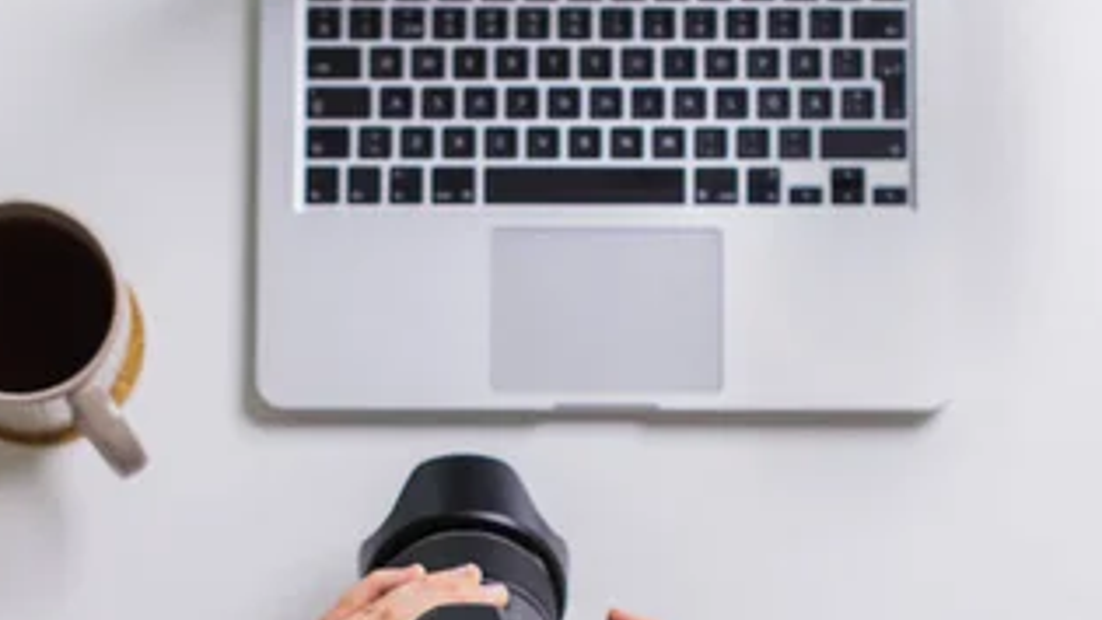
<question>I want to know how far the laptop keyboard is from the camera. No need to be exact.</question>
<answer>The laptop keyboard sits about 5 ft away.</answer>
